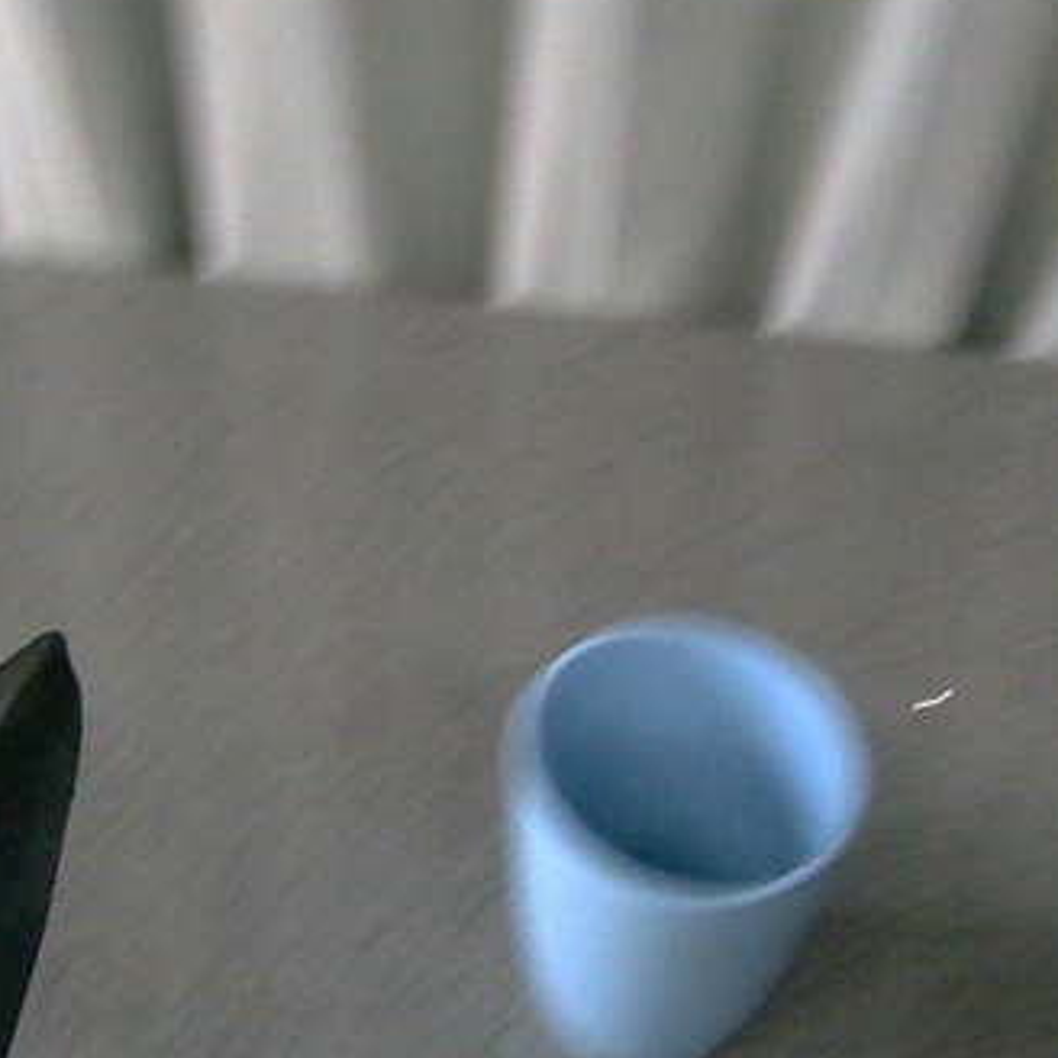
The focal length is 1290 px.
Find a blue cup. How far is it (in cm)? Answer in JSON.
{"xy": [682, 762], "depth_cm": 32.9}
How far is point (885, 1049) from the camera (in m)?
0.335
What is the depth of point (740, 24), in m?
0.541
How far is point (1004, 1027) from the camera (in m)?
0.340
